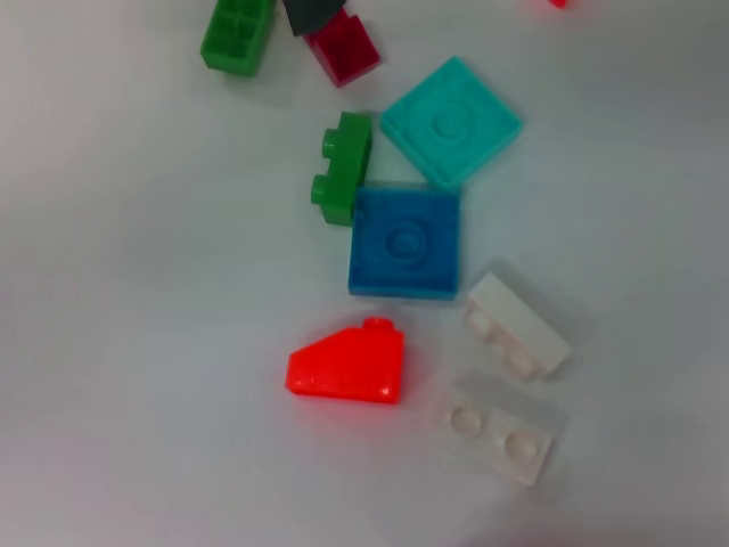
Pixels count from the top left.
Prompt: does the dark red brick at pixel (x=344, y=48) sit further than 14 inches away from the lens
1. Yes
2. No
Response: 2. No

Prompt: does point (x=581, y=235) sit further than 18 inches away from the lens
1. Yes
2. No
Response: 2. No

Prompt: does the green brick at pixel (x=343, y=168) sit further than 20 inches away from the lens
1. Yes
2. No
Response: 2. No

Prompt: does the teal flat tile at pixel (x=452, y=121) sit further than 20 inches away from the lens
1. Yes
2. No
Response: 2. No

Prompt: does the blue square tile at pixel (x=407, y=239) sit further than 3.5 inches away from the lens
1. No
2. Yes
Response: 2. Yes

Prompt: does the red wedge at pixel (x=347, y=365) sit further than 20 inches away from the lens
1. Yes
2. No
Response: 2. No

